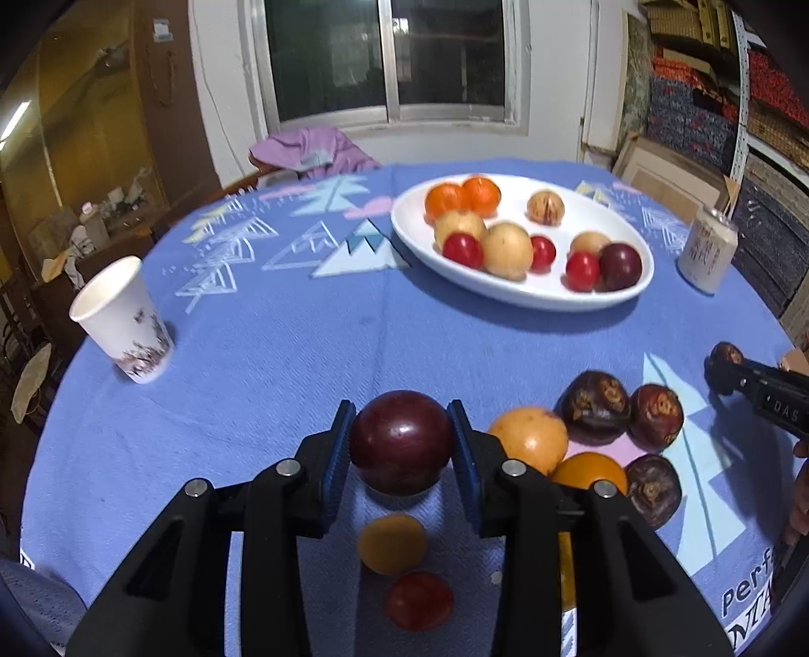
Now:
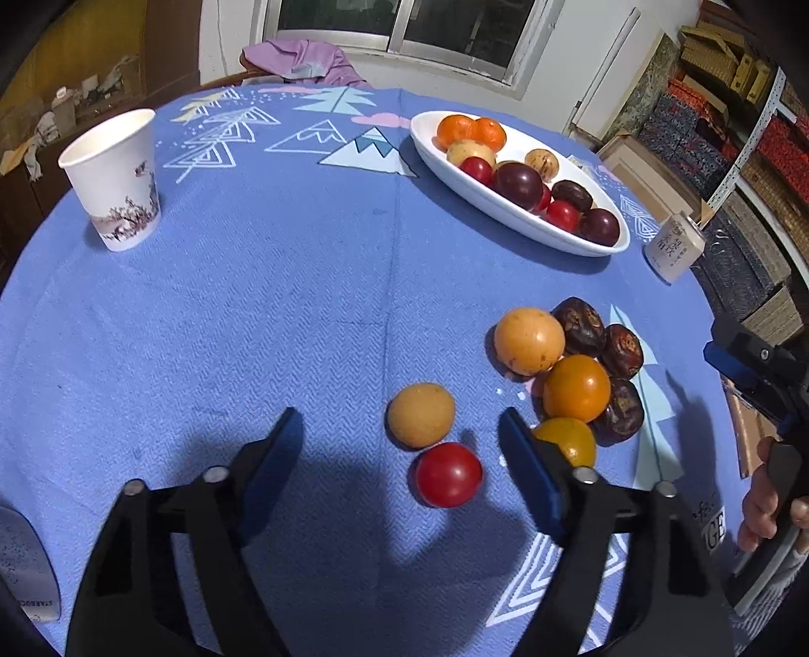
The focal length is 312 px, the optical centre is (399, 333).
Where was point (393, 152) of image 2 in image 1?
[385, 243]
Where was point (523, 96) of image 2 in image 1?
[528, 131]
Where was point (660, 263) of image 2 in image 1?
[696, 275]
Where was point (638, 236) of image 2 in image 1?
[669, 249]
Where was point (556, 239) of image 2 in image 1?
[563, 303]
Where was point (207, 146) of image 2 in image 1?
[213, 269]
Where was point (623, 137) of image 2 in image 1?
[633, 140]
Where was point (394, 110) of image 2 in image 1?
[387, 193]
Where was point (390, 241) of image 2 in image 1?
[375, 353]
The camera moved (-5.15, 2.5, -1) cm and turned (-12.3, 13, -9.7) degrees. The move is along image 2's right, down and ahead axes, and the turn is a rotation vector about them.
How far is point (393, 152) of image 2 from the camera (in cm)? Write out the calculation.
Match in image 1: (385, 243)
Lens distortion: too large to triangulate
Depth ≈ 27.4 cm
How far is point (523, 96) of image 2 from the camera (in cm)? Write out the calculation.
Match in image 1: (528, 131)
Lens distortion: too large to triangulate
Depth ≈ 100.9 cm
